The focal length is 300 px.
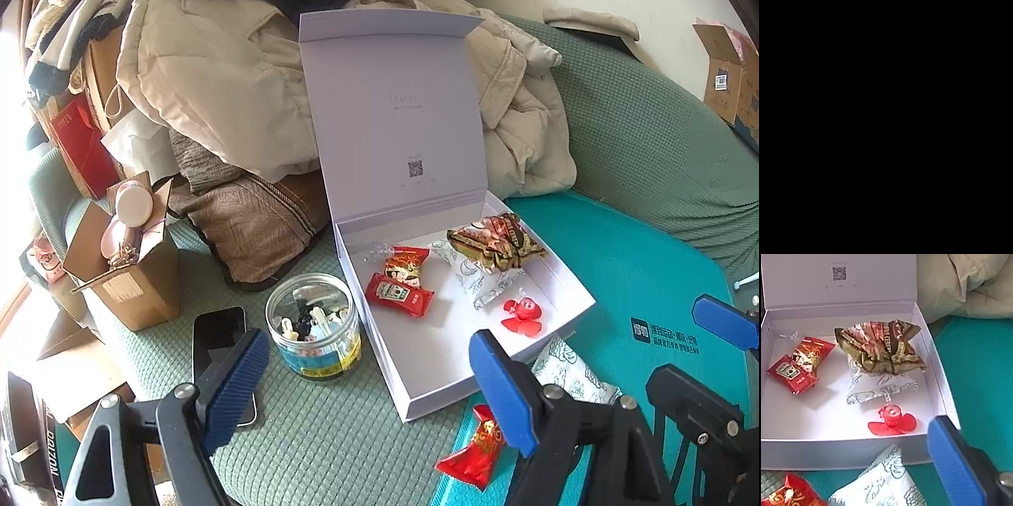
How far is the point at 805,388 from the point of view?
13.96 inches

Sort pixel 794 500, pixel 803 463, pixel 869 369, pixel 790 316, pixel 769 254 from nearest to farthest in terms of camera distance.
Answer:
1. pixel 794 500
2. pixel 803 463
3. pixel 869 369
4. pixel 769 254
5. pixel 790 316

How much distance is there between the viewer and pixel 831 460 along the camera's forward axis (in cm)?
28.8

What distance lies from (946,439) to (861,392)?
251mm

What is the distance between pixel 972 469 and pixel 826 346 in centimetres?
33.4

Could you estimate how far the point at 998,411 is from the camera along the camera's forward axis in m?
0.37

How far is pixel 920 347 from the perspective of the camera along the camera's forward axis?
0.41m

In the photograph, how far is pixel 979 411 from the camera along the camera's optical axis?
370 mm

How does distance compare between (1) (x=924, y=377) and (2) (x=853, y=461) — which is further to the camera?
(1) (x=924, y=377)

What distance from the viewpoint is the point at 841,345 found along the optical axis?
13.67 inches

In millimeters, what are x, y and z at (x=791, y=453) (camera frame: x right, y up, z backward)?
(-90, -73, -272)

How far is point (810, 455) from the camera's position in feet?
0.91

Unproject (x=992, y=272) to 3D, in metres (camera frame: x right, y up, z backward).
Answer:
(0.173, 0.162, -0.425)

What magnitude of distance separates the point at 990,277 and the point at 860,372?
0.26 meters

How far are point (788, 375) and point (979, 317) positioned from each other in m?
0.33

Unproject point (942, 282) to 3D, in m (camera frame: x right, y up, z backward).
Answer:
(0.088, 0.144, -0.427)

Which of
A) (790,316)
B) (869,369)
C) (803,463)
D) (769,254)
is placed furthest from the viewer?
(790,316)

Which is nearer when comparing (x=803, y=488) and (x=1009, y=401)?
(x=803, y=488)

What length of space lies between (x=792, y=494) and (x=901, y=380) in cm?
18.3

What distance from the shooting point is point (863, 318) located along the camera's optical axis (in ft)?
1.42

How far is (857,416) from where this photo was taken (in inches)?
13.80

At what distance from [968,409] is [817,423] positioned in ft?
0.62

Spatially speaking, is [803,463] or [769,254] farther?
[769,254]
